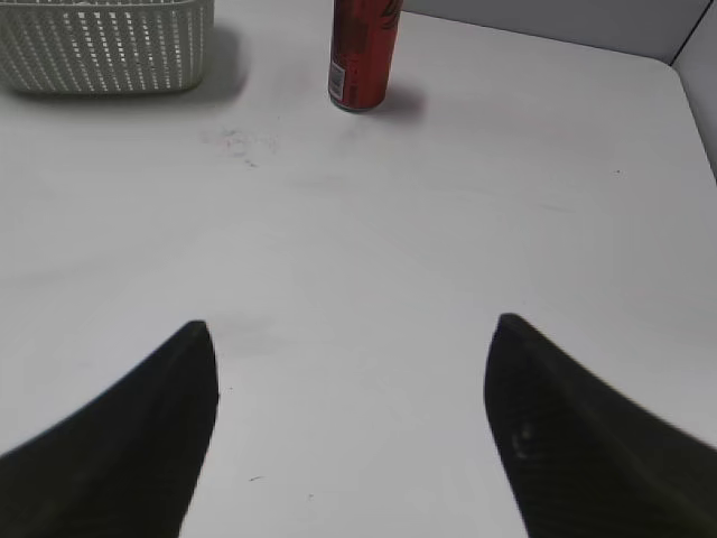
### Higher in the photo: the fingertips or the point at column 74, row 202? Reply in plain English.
In the photo, the point at column 74, row 202 appears higher than the fingertips.

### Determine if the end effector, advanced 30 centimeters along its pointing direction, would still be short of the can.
yes

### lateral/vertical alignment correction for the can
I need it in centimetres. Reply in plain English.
Needs 1.2 centimeters right and 3.3 centimeters up to point at the can.

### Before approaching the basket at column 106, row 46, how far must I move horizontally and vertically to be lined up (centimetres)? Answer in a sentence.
Go 18.7 centimeters left and 3.8 centimeters up.

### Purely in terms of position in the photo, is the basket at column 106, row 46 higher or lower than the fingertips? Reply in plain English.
In the photo, the basket at column 106, row 46 appears higher than the fingertips.

